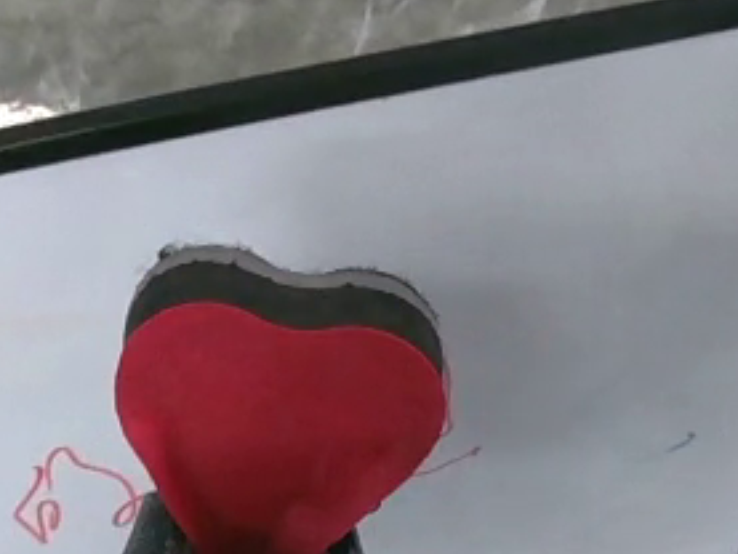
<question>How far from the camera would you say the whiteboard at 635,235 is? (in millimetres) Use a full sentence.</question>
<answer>The camera sees the whiteboard at 635,235 at a depth of 201 mm.</answer>
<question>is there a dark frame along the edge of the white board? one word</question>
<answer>Yes</answer>
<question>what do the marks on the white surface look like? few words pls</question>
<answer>Thin, curvy pen scribbles</answer>
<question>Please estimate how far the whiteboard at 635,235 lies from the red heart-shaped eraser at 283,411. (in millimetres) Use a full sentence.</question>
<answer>A straight line from the whiteboard at 635,235 to the red heart-shaped eraser at 283,411 would be 107 mm long.</answer>
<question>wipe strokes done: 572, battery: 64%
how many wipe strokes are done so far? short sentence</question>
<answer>572 wipe strokes are done so far.</answer>
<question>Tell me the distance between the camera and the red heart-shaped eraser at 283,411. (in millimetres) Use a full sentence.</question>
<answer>The red heart-shaped eraser at 283,411 lies at roughly 115 mm from the camera.</answer>
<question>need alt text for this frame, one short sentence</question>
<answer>A red heart-shaped eraser held against a whiteboard with a few pen scribbles on it.</answer>
